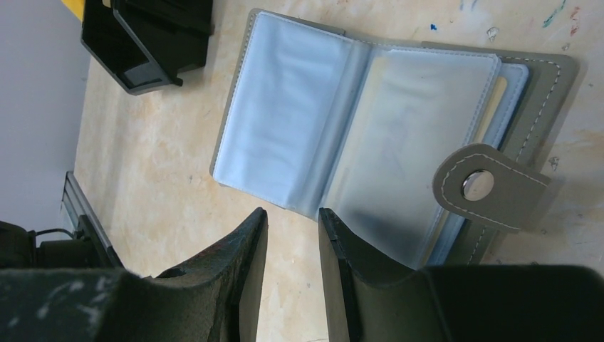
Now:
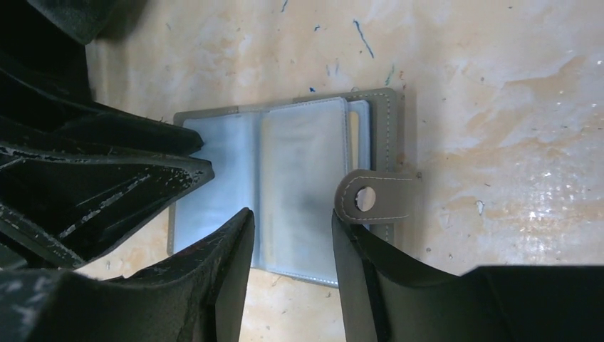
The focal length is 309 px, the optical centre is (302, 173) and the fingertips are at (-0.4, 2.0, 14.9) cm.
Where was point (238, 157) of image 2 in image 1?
[325, 90]
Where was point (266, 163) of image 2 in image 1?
[360, 110]
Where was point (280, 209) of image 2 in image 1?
[361, 169]
